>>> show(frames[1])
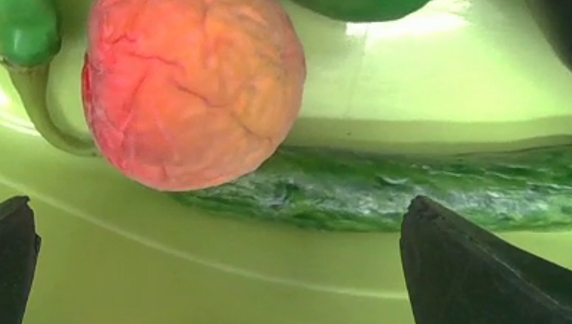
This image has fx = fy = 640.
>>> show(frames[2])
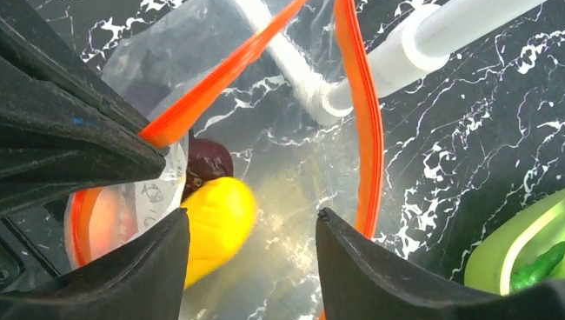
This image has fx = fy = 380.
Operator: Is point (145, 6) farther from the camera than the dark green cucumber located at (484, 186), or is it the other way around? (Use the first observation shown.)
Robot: The dark green cucumber located at (484, 186).
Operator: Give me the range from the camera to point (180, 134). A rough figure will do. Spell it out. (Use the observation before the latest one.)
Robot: Six inches.
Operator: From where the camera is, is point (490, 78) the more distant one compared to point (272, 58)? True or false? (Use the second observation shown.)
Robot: True.
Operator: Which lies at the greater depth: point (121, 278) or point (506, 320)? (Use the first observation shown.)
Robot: Point (121, 278).
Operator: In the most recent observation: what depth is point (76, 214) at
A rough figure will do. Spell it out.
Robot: Five inches.
